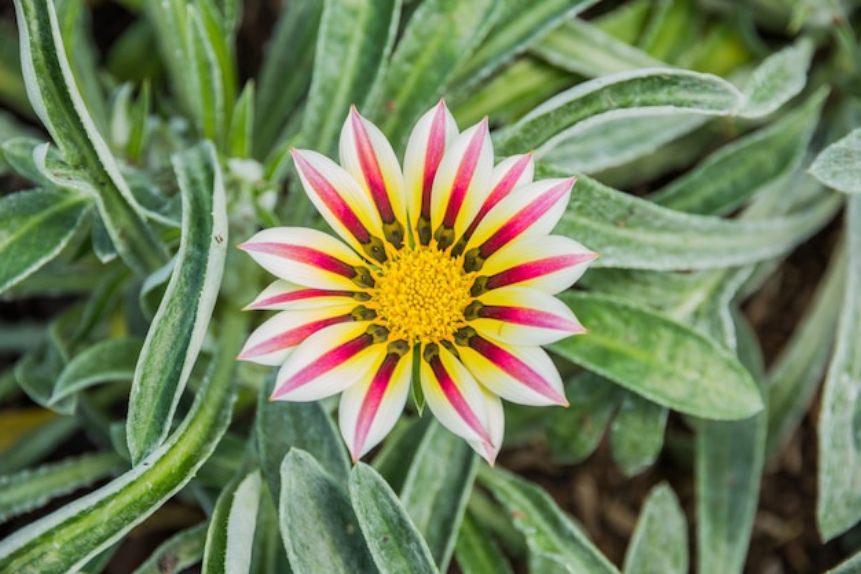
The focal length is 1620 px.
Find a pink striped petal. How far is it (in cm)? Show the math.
Location: (425, 165)
Opposite edges: (417, 241), (440, 101)
Size in the image = sqrt((440 - 417)^2 + (241 - 101)^2) = 142 px
Real size: about 3.1 cm
Distance from the camera = focal length * real size / size in the image = 1620 * 3.1 / 142 = 35.4 cm
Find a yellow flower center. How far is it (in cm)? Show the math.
Location: (421, 295)
Opposite edges: (377, 317), (471, 273)
Size in the image = sqrt((471 - 377)^2 + (317 - 273)^2) = 104 px
Real size: about 2.3 cm
Distance from the camera = focal length * real size / size in the image = 1620 * 2.3 / 104 = 35.8 cm
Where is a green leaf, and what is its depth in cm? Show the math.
Location: (182, 303)
Opposite edges: (135, 463), (212, 149)
Size in the image = sqrt((212 - 135)^2 + (463 - 149)^2) = 323 px
Real size: about 7.2 cm
Distance from the camera = focal length * real size / size in the image = 1620 * 7.2 / 323 = 36.1 cm
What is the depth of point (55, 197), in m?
0.400
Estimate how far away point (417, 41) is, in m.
0.429
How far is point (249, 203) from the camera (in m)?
0.417
